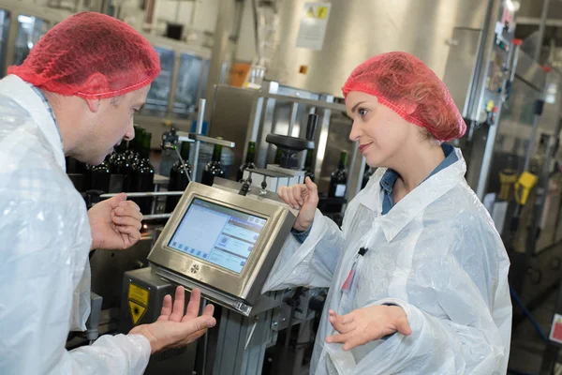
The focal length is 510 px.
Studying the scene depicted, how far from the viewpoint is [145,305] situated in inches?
56.6

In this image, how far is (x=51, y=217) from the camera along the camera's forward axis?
808mm

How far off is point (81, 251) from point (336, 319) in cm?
46

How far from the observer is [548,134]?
401 cm

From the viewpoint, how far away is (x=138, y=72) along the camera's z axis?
1022 millimetres

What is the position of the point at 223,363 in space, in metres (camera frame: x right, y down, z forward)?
(-0.17, 0.51, 1.49)

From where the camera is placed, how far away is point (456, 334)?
1.12 metres

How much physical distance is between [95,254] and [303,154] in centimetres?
102

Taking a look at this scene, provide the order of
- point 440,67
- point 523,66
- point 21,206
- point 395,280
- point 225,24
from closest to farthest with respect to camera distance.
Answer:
point 21,206 → point 395,280 → point 440,67 → point 523,66 → point 225,24

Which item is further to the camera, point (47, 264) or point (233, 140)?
point (233, 140)

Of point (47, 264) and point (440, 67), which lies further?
point (440, 67)

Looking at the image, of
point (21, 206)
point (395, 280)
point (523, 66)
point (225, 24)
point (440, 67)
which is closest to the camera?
point (21, 206)

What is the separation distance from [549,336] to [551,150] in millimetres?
1843

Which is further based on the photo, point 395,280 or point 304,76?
point 304,76

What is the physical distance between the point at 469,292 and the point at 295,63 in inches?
89.1

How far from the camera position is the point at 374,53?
2.92m

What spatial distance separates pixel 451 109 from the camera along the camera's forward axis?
4.19ft

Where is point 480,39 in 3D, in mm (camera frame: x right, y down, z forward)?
(1002, -743, 2592)

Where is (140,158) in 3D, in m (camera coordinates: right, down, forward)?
(-0.57, -0.12, 2.11)

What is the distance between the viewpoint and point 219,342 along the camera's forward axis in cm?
150

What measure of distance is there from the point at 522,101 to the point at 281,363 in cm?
255

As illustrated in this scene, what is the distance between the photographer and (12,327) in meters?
0.79

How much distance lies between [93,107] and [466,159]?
2358 mm
